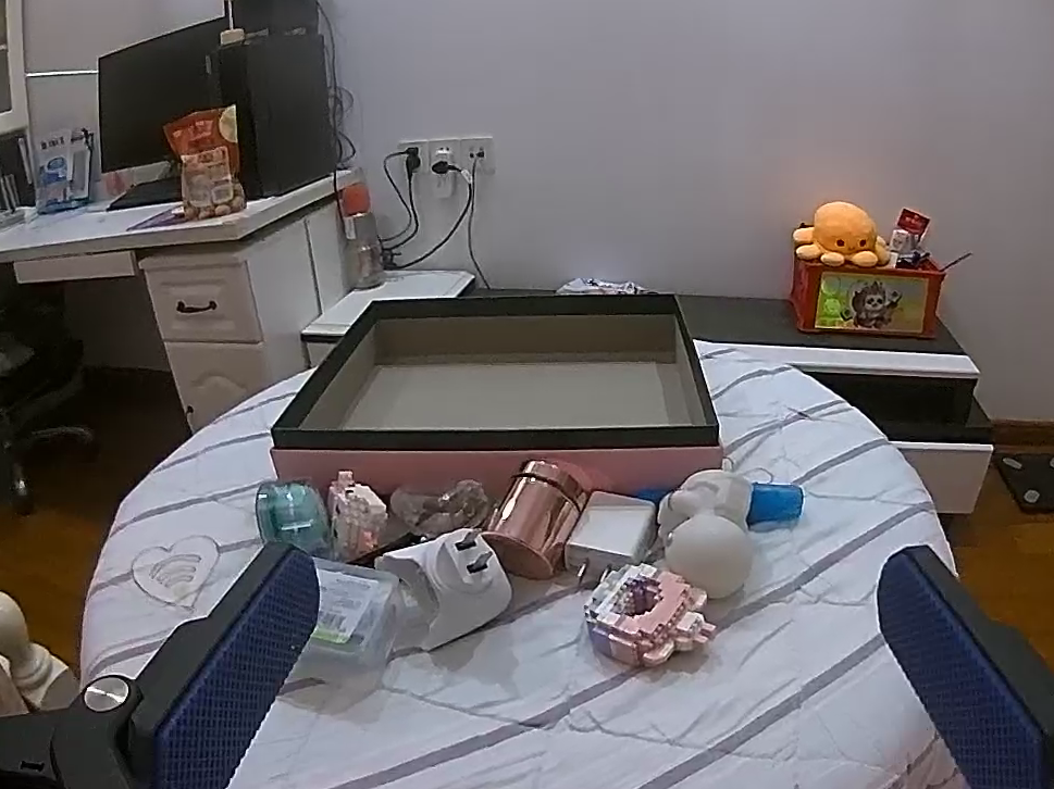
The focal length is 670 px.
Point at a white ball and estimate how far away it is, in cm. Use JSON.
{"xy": [705, 551], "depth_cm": 32.8}
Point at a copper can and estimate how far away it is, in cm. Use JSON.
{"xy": [536, 517], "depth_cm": 35.3}
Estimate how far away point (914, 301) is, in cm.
136.8
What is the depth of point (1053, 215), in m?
1.433
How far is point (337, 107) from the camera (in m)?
1.569
